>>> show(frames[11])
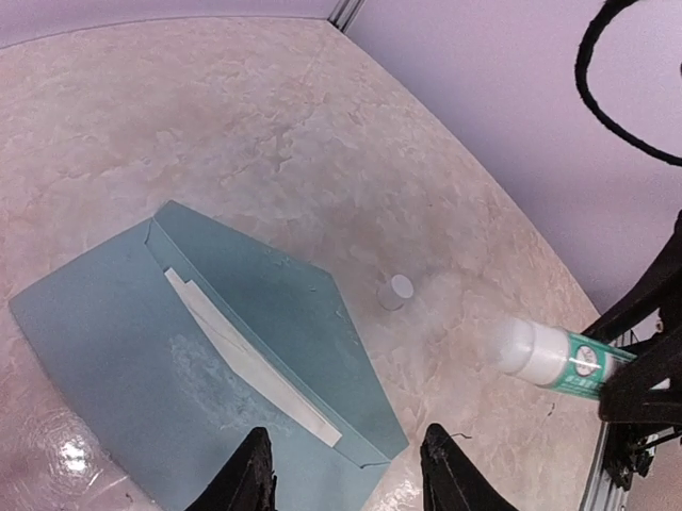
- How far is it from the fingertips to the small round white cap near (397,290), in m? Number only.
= 0.180
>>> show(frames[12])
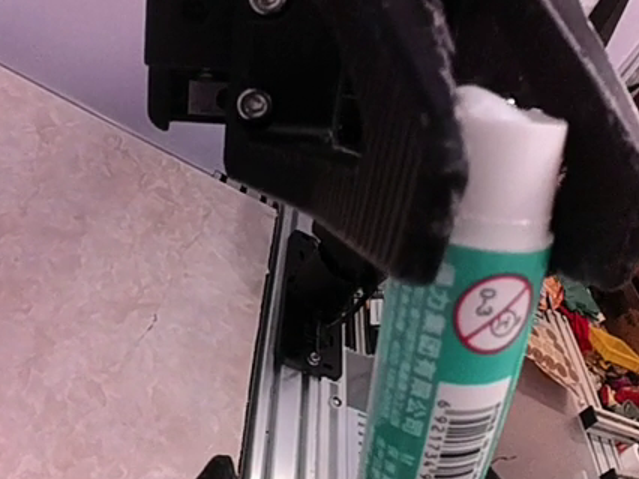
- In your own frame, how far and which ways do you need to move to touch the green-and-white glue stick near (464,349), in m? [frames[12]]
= 0.012 to the right, 0.050 up, 0.020 back
